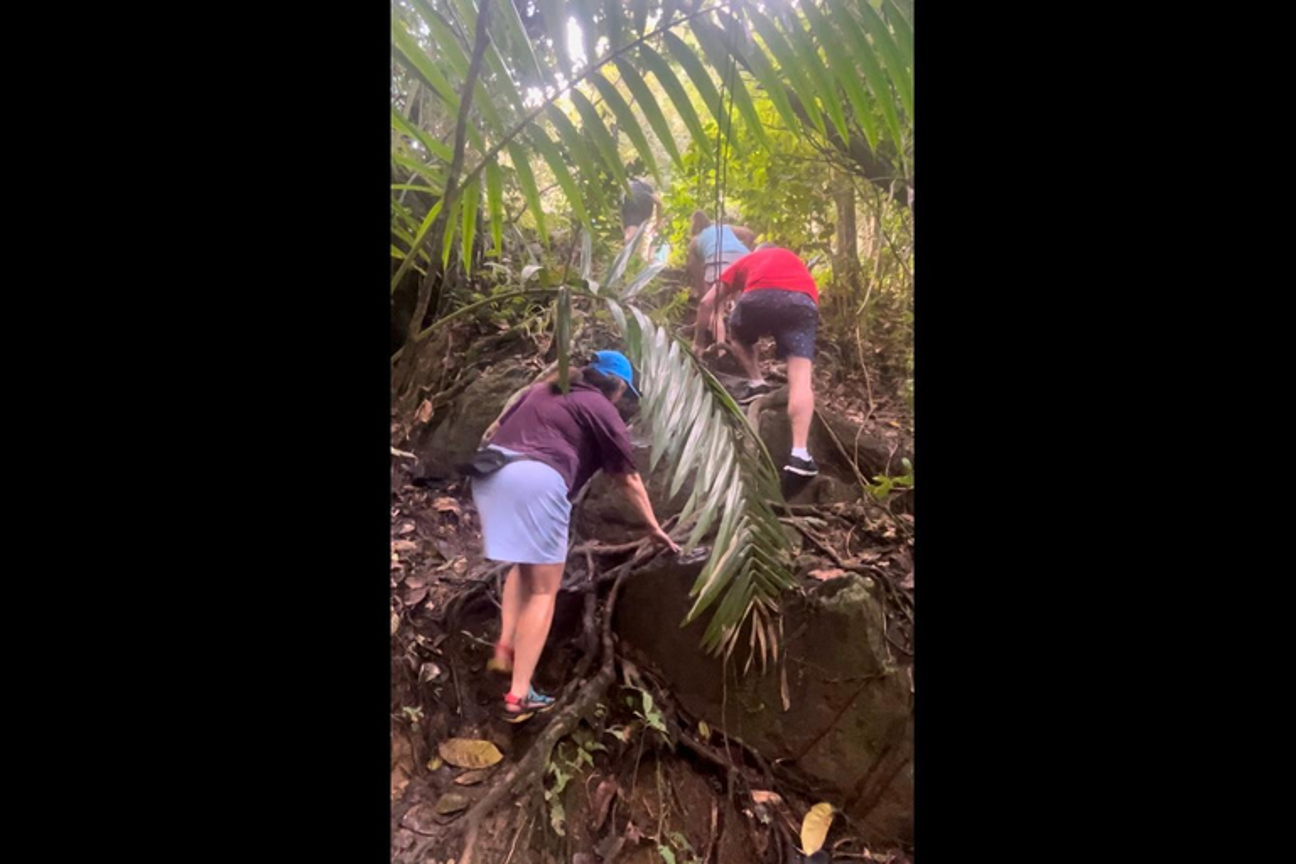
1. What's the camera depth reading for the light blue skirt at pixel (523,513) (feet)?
10.9
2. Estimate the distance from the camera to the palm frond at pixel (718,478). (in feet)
11.1
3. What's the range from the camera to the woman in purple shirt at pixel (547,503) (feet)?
10.9
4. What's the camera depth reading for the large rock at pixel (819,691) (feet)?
10.9
